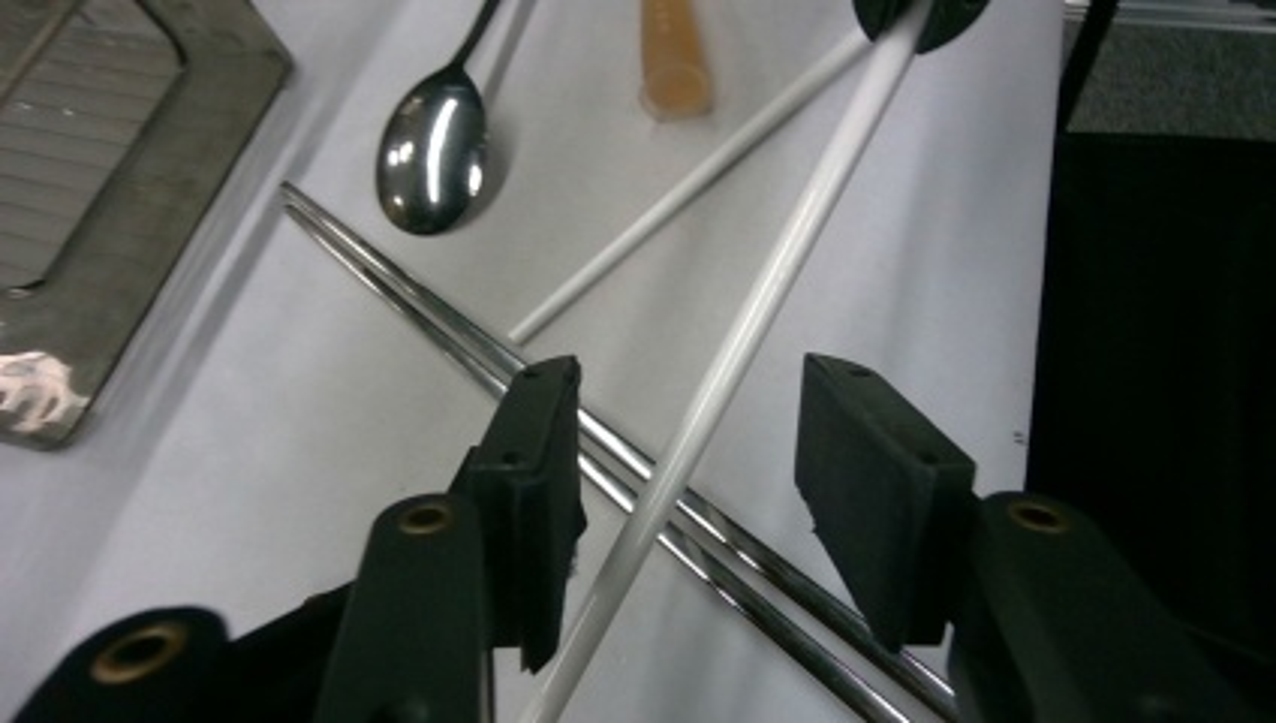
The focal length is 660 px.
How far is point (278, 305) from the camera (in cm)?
19.3
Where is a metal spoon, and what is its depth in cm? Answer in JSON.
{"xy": [428, 143], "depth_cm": 19.6}
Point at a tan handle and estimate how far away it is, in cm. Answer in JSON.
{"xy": [672, 61], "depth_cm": 18.8}
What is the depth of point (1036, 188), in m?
0.174
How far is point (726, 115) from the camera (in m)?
0.197
